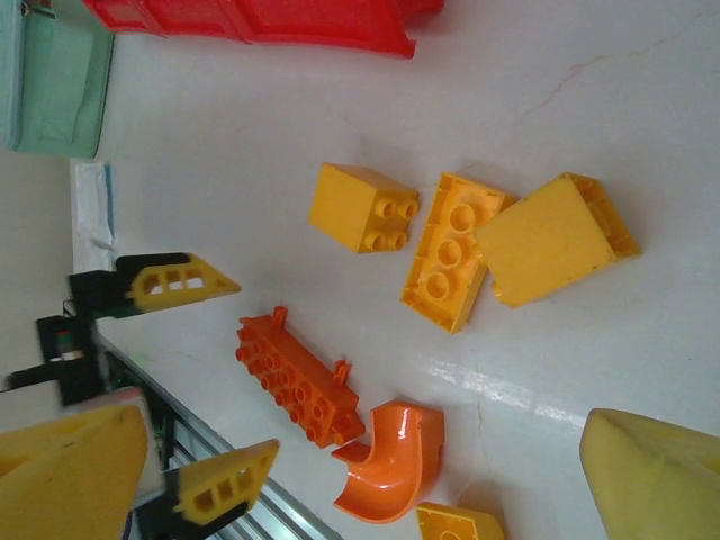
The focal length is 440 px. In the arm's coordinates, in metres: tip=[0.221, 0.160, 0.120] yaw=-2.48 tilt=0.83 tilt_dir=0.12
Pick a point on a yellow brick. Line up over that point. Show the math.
Yellow brick: pixel (448, 270)
Where the gripper would land: (554, 339)
Offset right in the picture ≈ -0.045 m
Offset up in the picture ≈ 0.026 m
Picture right, in the arm's axes = (cos(yaw), sin(yaw)) = (cos(-2.48), sin(-2.48)) = (-0.789, -0.614)
Picture up, in the arm's axes = (-sin(yaw), cos(yaw)) = (0.614, -0.789)
Move = offset right × picture right + offset up × picture up = -0.045 × (-0.789, -0.614) + 0.026 × (0.614, -0.789) = (0.051, 0.007) m
Target = tip + move = (0.221, 0.160) + (0.051, 0.007) = (0.272, 0.167) m
Length of the move = √(0.051² + 0.007²) = 0.051 m
Lined up already (within 0.02 m)? 0.051 ≥ 0.02, so no
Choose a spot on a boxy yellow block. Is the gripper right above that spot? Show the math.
Boxy yellow block: pixel (363, 208)
Where the gripper would land: (554, 339)
Offset right in the picture ≈ -0.074 m
Offset up in the picture ≈ 0.053 m
Picture right, in the arm's axes = (cos(yaw), sin(yaw)) = (cos(-2.48), sin(-2.48)) = (-0.789, -0.614)
Picture up, in the arm's axes = (-sin(yaw), cos(yaw)) = (0.614, -0.789)
Move = offset right × picture right + offset up × picture up = -0.074 × (-0.789, -0.614) + 0.053 × (0.614, -0.789) = (0.091, 0.004) m
Target = tip + move = (0.221, 0.160) + (0.091, 0.004) = (0.312, 0.164) m
Length of the move = √(0.091² + 0.004²) = 0.091 m
Lined up (within 0.02 m)? 0.091 ≥ 0.02, so no
